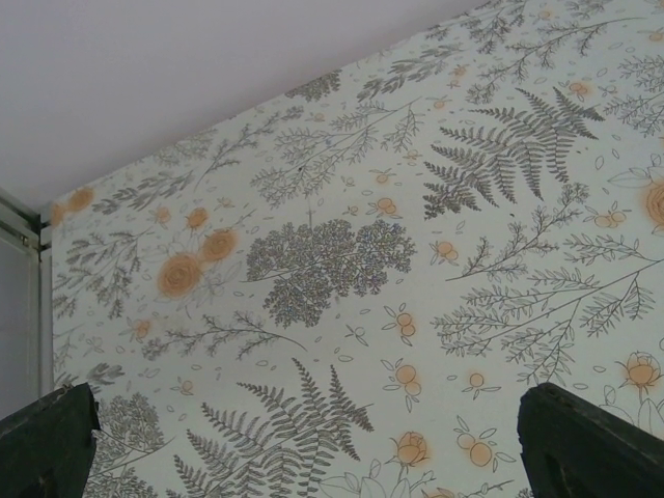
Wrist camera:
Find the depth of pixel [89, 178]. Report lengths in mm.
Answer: 455 mm or so.
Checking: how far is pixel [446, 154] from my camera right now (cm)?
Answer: Somewhere near 36.9 cm.
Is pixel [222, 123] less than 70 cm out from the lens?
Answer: Yes
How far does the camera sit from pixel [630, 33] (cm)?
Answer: Looks like 38.8 cm.
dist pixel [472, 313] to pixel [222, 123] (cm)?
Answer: About 29.5 cm apart.
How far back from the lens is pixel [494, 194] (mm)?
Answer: 343 mm, roughly.
